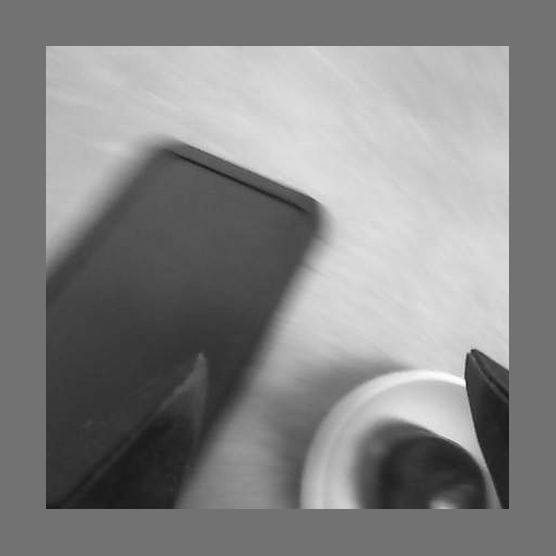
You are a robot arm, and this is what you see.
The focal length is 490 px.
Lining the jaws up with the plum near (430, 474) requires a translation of 4.5 centimetres to the right and 12.1 centimetres down.
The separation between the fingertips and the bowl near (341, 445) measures 16.9 centimetres.
